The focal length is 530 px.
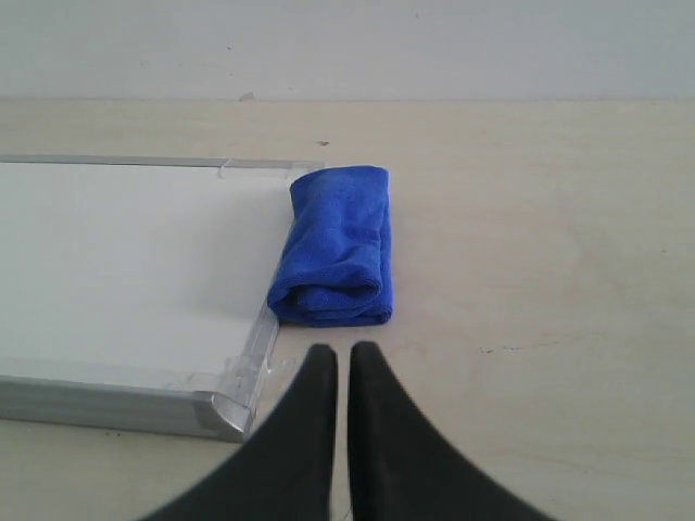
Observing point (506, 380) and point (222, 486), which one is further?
point (506, 380)

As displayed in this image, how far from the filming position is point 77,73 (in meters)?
0.691

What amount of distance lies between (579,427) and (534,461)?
35 millimetres

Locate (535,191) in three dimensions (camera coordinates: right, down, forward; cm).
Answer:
(17.2, -4.2, 48.6)

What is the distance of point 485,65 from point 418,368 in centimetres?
41.8

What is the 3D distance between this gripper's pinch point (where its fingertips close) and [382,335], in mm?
240

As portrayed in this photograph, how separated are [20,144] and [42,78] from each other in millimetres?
136

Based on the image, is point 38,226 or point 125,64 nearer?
point 38,226

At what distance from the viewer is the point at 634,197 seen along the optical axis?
470mm

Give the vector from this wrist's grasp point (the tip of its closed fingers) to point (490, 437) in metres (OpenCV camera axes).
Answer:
(0.079, 0.077, 0.173)

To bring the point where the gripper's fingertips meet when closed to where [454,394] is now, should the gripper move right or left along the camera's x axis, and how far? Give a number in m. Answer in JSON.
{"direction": "right", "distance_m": 0.064}

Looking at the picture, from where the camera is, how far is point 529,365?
13.02 inches

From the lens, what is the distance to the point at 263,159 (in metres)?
0.559

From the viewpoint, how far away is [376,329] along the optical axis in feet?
1.184

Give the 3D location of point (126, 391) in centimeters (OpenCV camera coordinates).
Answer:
(-11.9, 8.3, 29.1)

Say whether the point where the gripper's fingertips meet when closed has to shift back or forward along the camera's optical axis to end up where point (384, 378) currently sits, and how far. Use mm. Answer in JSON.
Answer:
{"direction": "back", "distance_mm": 21}

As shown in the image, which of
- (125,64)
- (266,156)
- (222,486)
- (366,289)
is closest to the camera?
(222,486)

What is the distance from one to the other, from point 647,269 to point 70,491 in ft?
1.304

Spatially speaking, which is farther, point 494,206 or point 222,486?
point 494,206

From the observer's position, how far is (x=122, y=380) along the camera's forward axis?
0.336 meters

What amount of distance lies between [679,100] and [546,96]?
14.8 centimetres

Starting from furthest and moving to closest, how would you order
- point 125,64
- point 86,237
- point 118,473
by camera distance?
point 125,64 → point 86,237 → point 118,473

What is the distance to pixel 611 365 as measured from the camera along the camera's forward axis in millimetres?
328

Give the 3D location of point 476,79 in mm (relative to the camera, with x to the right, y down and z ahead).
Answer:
(153, -186, 633)

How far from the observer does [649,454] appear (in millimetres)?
281

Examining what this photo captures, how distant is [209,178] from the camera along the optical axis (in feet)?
1.737

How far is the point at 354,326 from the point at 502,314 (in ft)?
0.331
